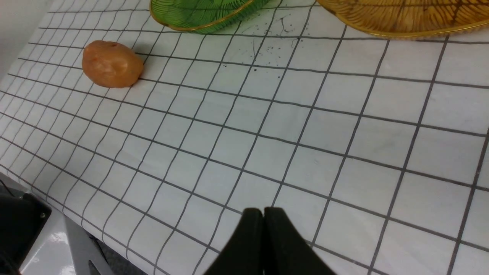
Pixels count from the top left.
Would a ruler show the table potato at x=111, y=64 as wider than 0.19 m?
no
